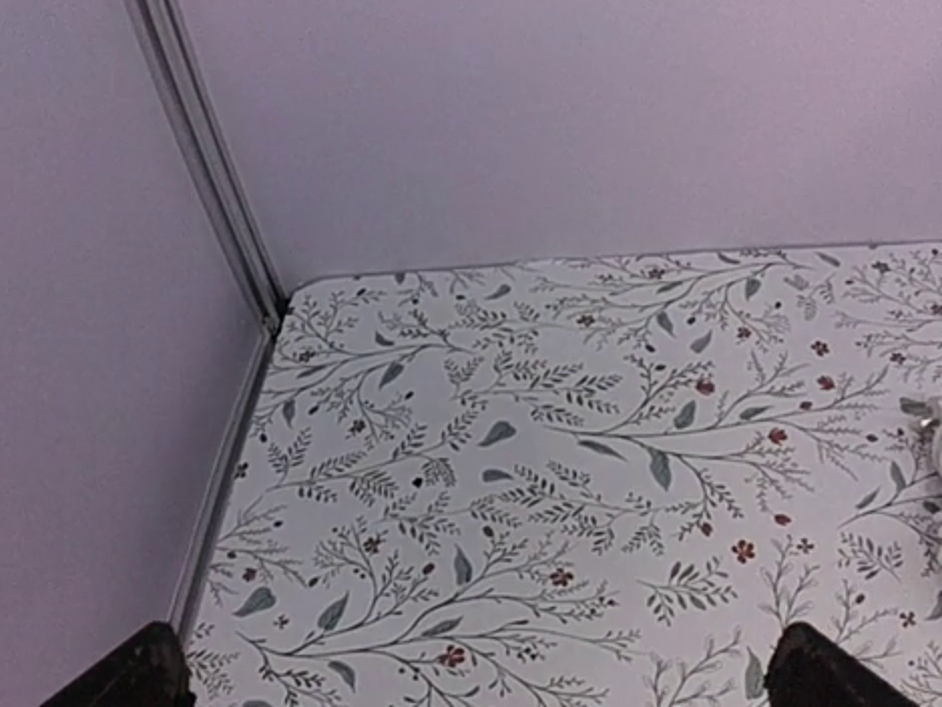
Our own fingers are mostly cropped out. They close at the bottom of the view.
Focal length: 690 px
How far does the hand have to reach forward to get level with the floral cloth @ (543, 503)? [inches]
Along where the gripper points, the separation between its tips and the floral cloth is 12.8 in.

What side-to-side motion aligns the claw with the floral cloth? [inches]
The sideways correction needed to align the end effector with the floral cloth is 1.9 in to the right.

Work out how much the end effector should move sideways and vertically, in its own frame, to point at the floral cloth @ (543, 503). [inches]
The in-plane displacement from the gripper axis to the floral cloth @ (543, 503) amounts to 1.9 in to the right and 9.3 in down.

